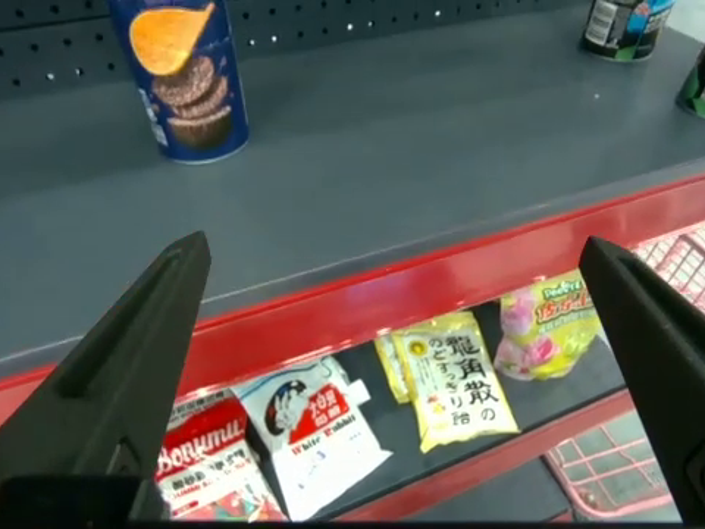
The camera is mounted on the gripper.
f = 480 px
From the lens, point (13, 360) is about 229 mm away.
Between point (457, 182) and point (350, 303), the more distant from the lens is point (457, 182).
The distance from the camera to point (400, 263) is 269 mm.
Between point (649, 99) and point (407, 238), the one closer to the camera is point (407, 238).
The camera is separated from point (344, 181) by 319 mm.
